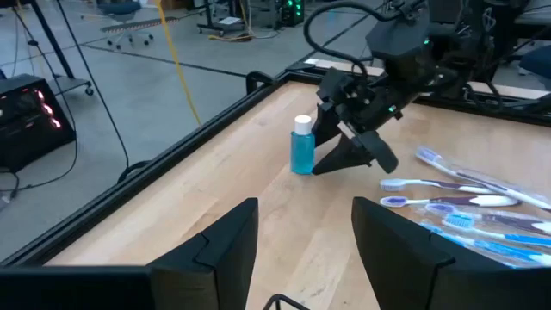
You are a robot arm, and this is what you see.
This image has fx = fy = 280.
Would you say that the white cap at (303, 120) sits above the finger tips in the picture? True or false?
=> True.
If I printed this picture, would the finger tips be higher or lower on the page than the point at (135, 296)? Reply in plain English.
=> The finger tips are higher in the picture.
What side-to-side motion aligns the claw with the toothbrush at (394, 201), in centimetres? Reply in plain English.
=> Lining my fingers up with the toothbrush at (394, 201) takes a sideways move of 13.8 centimetres to the right.
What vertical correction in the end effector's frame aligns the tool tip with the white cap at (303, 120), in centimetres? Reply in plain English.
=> The up/down offset of the white cap at (303, 120) from the tool axis, in the gripper's frame, is 2.6 centimetres down.
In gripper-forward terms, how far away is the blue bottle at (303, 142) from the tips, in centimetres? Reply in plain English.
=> Projected onto the approach axis, the distance from the fingertips to the blue bottle at (303, 142) comes to 27.6 centimetres.
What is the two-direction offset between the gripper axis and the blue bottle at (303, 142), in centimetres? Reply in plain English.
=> The sideways and vertical offset from the gripper's axis to the blue bottle at (303, 142) is 2.5 centimetres to the right and 5.7 centimetres down.
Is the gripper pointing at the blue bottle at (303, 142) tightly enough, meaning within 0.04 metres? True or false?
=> false
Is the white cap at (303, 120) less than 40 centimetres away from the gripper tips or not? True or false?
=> true
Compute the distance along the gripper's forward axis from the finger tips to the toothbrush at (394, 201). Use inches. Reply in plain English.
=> Projected onto the approach axis, the distance from the fingertips to the toothbrush at (394, 201) comes to 8.6 inches.
